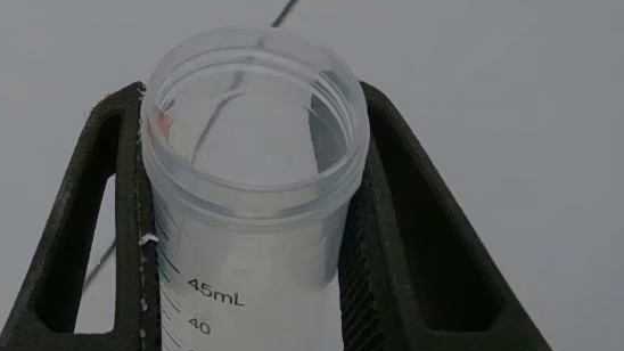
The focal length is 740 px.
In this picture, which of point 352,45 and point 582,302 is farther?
point 582,302

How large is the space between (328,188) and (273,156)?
34 mm

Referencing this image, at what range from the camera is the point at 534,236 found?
1.433ft

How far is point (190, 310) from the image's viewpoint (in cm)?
15.4

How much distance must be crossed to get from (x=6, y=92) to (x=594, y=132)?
1.006 feet

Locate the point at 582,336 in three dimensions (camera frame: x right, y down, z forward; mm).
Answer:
(153, 93, 471)

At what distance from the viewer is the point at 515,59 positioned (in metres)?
0.392

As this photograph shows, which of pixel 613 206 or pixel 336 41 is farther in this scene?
pixel 613 206

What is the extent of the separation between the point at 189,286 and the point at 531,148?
0.300 m

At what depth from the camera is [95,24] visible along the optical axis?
13.92 inches

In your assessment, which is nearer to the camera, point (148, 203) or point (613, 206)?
point (148, 203)

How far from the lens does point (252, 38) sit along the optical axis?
15.8cm

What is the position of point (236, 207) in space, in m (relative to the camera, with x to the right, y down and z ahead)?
(-0.014, 0.006, 0.134)

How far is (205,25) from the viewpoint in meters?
0.362

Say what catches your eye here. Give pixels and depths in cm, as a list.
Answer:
- empty test tube [241, 253]: 14.1 cm

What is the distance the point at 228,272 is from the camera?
0.145m

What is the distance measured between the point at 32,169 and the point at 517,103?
25.6cm

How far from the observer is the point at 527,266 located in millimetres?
444
